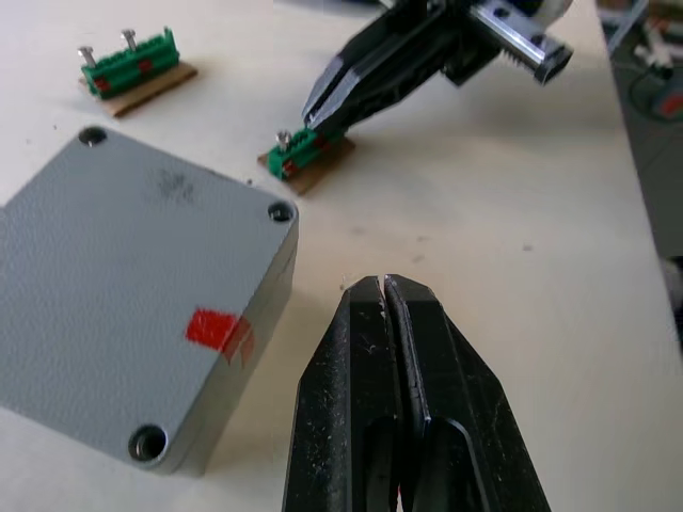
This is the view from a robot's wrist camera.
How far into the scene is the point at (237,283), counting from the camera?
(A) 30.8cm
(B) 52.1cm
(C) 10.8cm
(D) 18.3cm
(C) 10.8cm
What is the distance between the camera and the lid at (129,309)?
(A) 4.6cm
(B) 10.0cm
(B) 10.0cm
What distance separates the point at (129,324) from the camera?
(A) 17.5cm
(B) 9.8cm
(B) 9.8cm
